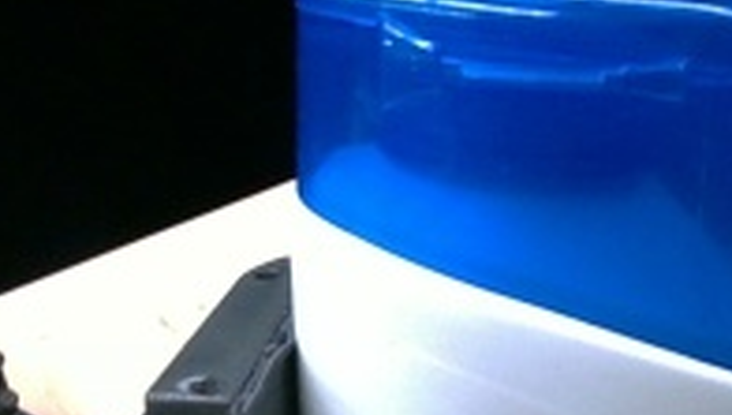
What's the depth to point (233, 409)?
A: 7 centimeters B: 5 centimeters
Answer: A
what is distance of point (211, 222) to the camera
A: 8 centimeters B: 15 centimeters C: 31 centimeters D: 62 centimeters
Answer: D
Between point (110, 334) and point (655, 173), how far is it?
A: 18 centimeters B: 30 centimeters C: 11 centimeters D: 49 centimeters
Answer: D
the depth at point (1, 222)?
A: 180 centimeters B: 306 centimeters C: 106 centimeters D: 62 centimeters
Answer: C
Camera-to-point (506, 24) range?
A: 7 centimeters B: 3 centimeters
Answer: A
